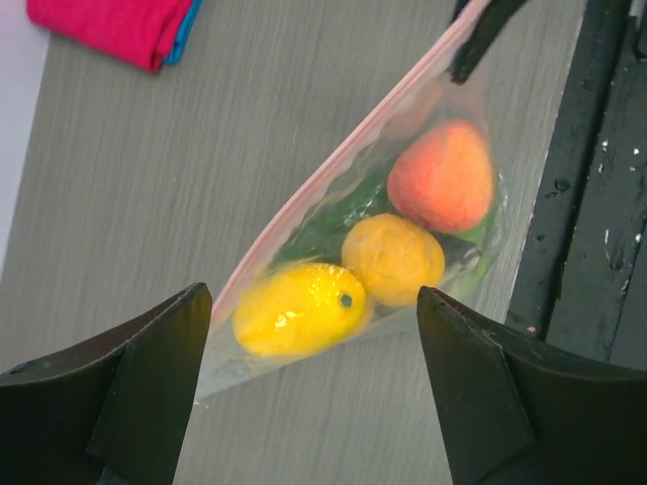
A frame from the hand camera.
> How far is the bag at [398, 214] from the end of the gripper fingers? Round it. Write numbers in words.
Eleven centimetres
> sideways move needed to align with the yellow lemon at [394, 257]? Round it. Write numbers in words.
Right by five centimetres
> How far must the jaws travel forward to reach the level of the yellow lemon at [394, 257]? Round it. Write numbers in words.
Six centimetres
